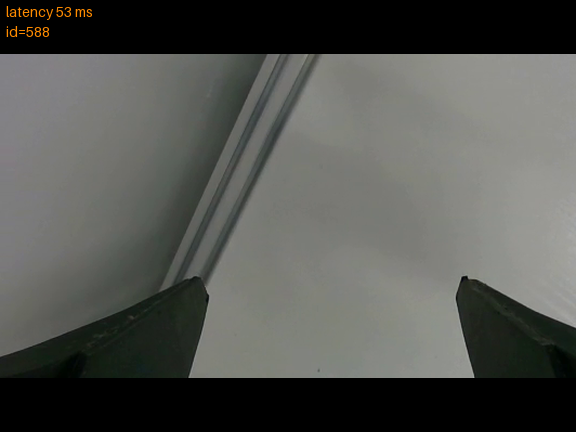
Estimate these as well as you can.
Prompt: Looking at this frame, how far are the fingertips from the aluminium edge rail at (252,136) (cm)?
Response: 19 cm

